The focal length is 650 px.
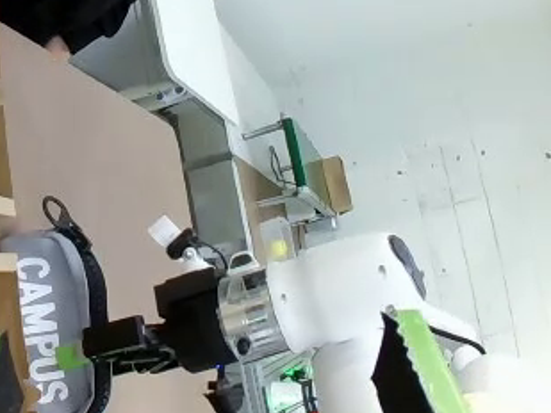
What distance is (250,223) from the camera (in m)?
2.07

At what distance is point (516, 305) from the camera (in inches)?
128.35

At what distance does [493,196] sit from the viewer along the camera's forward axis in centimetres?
334.7

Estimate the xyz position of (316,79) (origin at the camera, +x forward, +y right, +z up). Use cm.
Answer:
(360.5, 24.1, 71.3)

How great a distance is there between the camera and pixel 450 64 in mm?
3483

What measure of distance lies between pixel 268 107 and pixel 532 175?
64.59 inches

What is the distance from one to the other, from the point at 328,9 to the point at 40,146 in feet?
8.31

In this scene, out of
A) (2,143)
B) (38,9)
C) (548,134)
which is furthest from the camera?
(548,134)

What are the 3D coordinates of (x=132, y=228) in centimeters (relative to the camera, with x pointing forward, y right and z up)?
(99.0, -22.1, -3.6)

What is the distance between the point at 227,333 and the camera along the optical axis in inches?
22.38

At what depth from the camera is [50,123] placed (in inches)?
31.58

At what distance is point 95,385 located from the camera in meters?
0.63

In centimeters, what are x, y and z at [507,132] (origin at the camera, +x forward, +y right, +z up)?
(337.9, 127.6, 38.4)

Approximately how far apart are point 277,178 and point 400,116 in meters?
1.29

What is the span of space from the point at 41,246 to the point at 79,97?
0.34 metres

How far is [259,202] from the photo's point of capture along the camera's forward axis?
220.8 cm

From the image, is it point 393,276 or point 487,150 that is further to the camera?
point 487,150

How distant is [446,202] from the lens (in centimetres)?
339.0

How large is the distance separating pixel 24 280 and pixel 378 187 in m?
2.95

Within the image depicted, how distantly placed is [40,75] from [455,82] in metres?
3.02

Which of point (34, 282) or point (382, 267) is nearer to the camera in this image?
point (382, 267)

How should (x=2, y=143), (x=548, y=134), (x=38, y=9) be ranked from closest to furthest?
(x=2, y=143) < (x=38, y=9) < (x=548, y=134)

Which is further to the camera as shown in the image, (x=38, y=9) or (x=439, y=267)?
(x=439, y=267)
